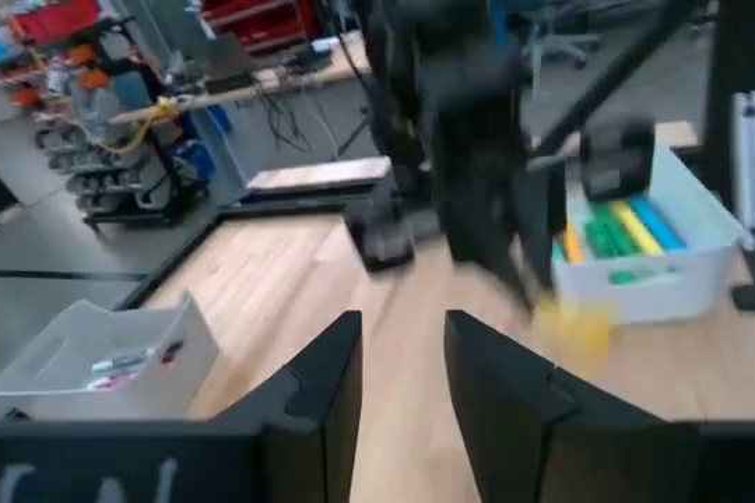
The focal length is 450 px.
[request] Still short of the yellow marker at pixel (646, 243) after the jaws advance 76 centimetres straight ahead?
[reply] No
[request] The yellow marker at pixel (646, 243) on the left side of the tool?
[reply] No
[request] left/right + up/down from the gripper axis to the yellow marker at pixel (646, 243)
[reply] Right: 26.5 centimetres, down: 8.5 centimetres
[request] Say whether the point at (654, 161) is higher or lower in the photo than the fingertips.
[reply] Higher
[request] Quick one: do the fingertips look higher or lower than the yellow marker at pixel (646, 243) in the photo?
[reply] Lower
